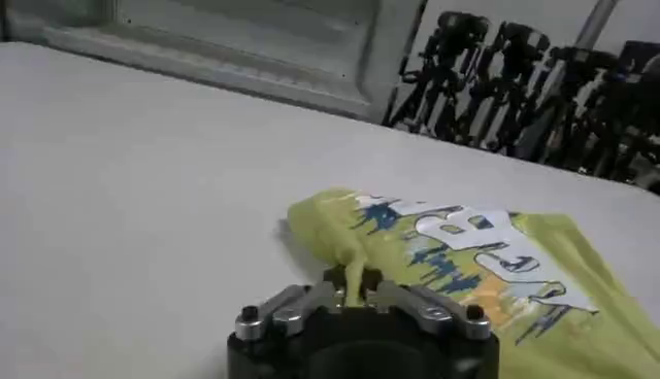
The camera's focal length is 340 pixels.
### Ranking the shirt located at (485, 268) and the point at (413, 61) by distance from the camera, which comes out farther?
the point at (413, 61)

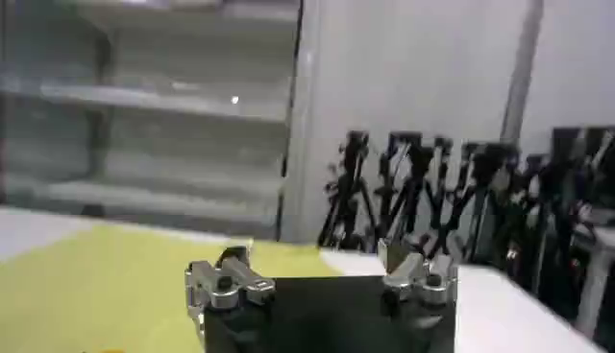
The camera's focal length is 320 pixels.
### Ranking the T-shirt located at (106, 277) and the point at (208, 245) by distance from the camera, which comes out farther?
the point at (208, 245)

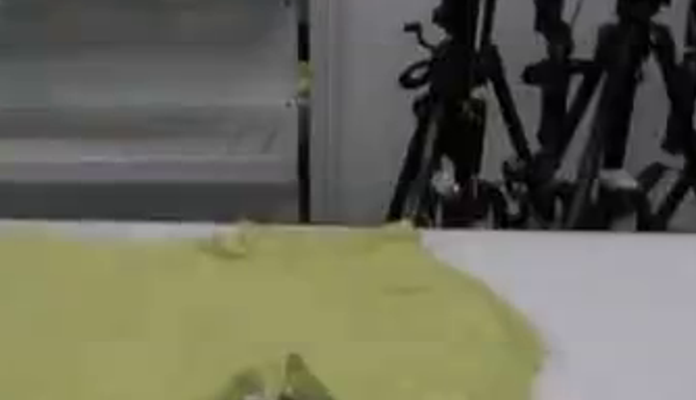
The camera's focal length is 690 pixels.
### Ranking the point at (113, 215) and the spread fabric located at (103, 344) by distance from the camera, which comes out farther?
the point at (113, 215)

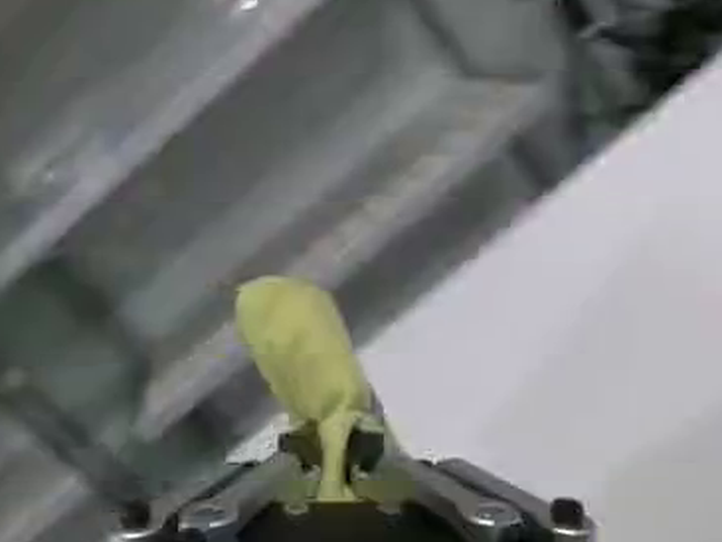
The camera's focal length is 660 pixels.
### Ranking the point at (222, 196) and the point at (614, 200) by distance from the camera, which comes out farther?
the point at (222, 196)

